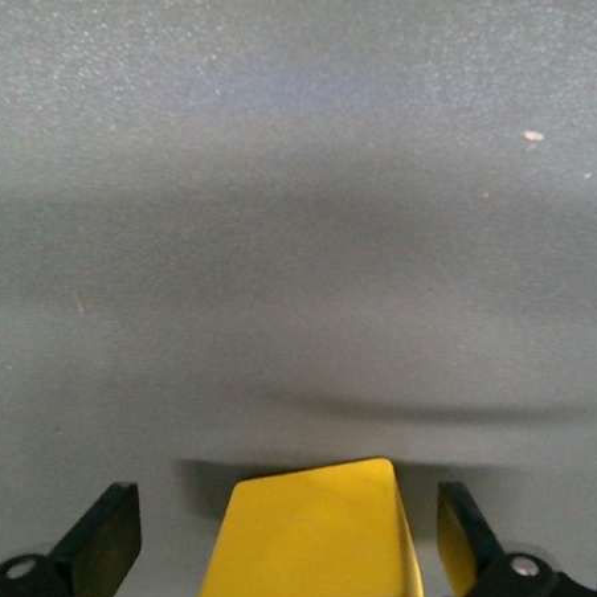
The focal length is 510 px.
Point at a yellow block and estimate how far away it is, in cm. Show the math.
Location: (314, 543)
Opposite edges: (215, 546), (413, 546)
Size in the image = 413 - 215 = 198 px
True size ≈ 5.1 cm
Distance from the camera = focal length * true size / size in the image = 510 * 5.1 / 198 = 13.1 cm
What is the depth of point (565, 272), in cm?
13.3
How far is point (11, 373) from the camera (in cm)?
15.3
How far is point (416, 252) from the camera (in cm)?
13.4
